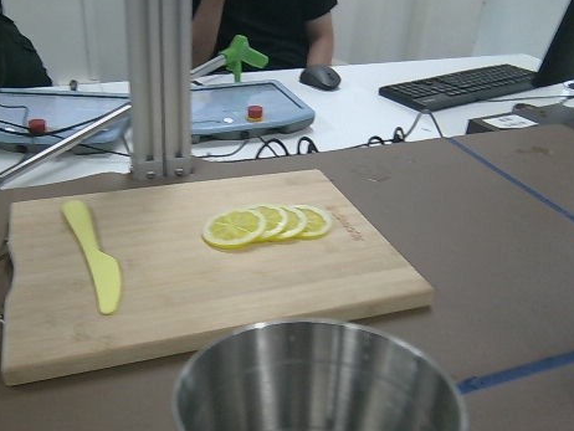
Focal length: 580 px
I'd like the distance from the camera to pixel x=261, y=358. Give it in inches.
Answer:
5.9 inches.
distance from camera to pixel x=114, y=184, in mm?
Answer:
620 millimeters.
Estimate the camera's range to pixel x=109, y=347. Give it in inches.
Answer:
15.4 inches.
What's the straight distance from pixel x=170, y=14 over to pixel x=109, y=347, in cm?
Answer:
33.8 centimeters.
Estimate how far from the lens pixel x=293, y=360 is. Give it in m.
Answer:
0.152 meters.
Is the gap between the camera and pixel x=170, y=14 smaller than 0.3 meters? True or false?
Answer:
False.
